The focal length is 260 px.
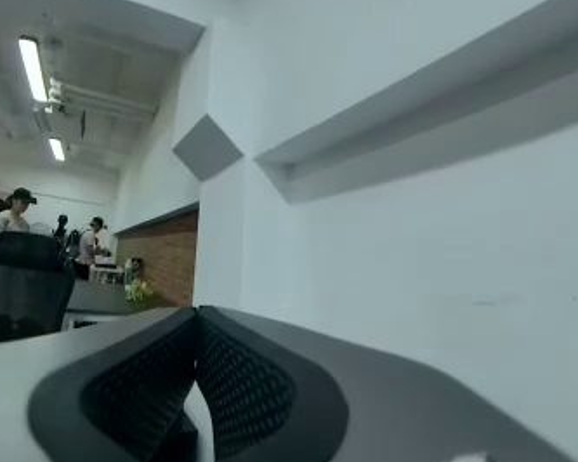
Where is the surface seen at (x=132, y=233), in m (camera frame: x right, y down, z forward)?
(-2.148, 0.111, 3.246)

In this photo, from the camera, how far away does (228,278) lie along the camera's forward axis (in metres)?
0.858

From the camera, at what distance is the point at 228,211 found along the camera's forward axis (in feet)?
2.974

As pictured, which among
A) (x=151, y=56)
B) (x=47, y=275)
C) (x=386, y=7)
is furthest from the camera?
(x=151, y=56)

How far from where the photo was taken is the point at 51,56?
1561 mm

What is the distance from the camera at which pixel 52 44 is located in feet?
4.270

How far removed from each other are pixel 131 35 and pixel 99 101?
1993 mm

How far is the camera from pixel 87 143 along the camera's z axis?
11.220 ft

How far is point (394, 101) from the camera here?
1.823 ft

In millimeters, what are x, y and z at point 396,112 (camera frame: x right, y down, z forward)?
(272, -269, 603)

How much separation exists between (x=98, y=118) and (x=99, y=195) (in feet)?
7.793

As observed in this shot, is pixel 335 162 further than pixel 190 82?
No

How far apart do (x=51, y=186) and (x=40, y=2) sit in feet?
17.061

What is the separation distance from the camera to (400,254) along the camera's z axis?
2.126 feet

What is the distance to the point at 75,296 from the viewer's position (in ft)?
4.501

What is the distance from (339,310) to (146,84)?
304.1 centimetres

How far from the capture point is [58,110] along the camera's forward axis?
2.094 m

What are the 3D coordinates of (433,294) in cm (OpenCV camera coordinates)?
(31.3, 14.1, 58.2)

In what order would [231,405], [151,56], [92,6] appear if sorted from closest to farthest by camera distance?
[231,405] < [92,6] < [151,56]

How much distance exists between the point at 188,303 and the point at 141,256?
155.9 cm

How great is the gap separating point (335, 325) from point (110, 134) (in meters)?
4.328

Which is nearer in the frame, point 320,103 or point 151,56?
point 320,103

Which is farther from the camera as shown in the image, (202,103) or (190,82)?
(190,82)
